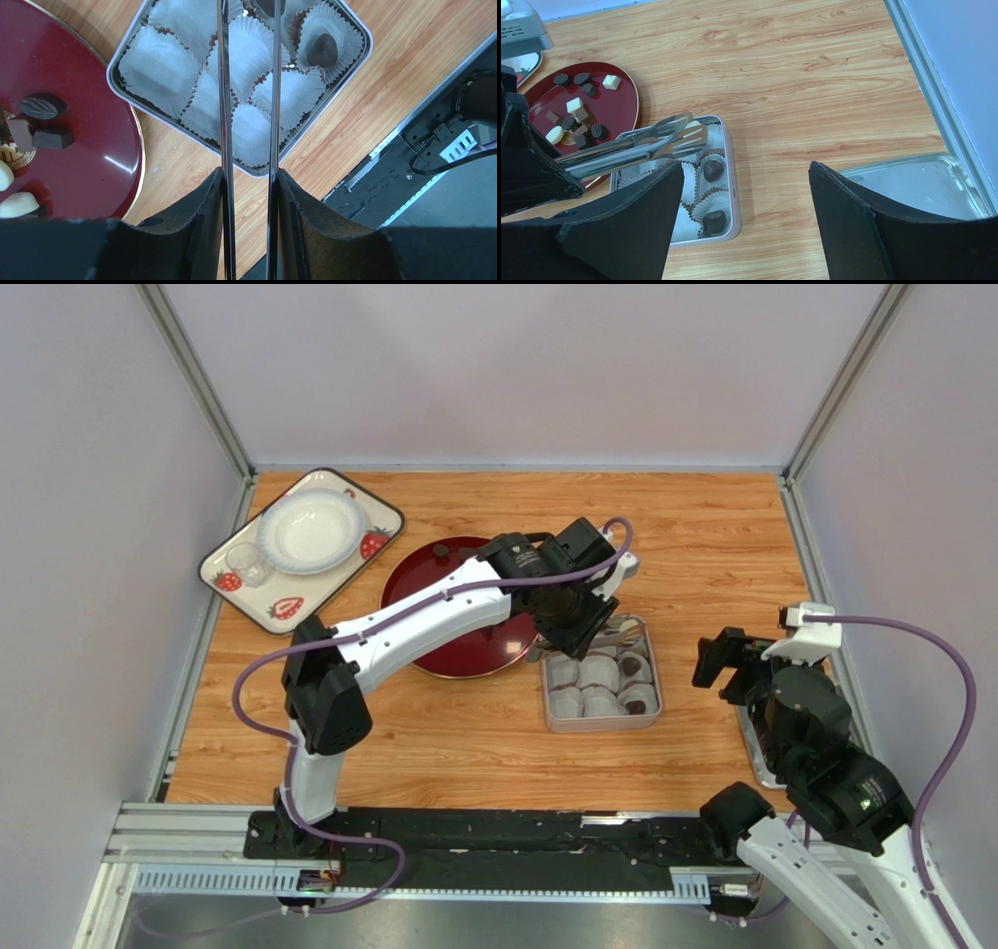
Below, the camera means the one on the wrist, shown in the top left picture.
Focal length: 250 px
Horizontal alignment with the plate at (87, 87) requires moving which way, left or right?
left
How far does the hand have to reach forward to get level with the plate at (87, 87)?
12.4 cm
